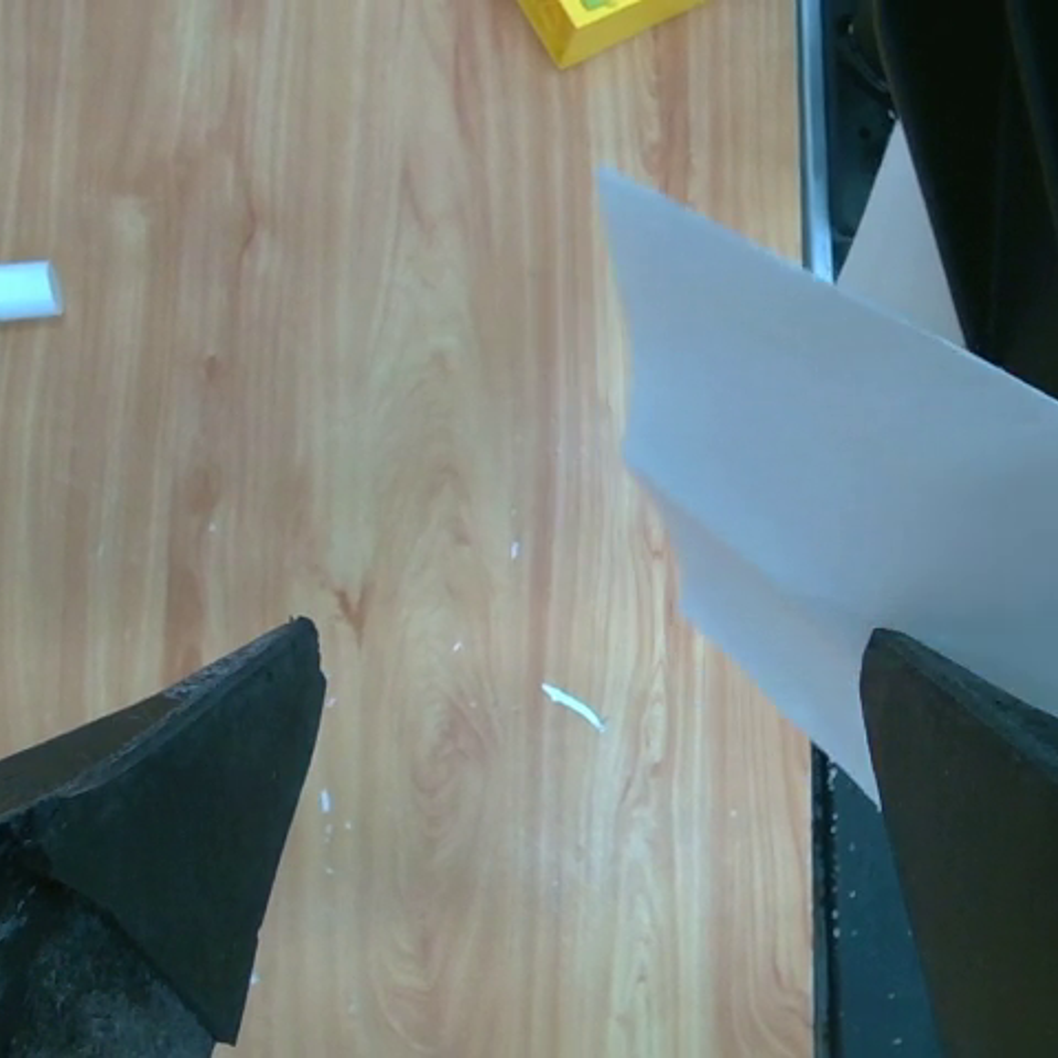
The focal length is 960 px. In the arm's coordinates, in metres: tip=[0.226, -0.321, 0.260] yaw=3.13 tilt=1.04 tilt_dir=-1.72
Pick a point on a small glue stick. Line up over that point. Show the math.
Small glue stick: at (1, 292)
Going straight down, the gripper lands at: (447, 658)
Offset right in the picture ≈ -0.167 m
Offset up in the picture ≈ 0.128 m
Picture right, in the arm's axes = (cos(yaw), sin(yaw)) = (cos(3.13), sin(3.13)) = (-1.000, 0.012)
Picture up, in the arm's axes = (-sin(yaw), cos(yaw)) = (-0.012, -1.000)
Move = offset right · picture right + offset up · picture up = -0.167 · (-1.000, 0.012) + 0.128 · (-0.012, -1.000) = (0.165, -0.130) m
Target = tip + move = (0.226, -0.321) + (0.165, -0.130) = (0.391, -0.451) m
Length of the move = √(0.165² + (-0.130)²) = 0.210 m
Lined up to begin with (within 0.02 m)? 0.210 ≥ 0.02, so no
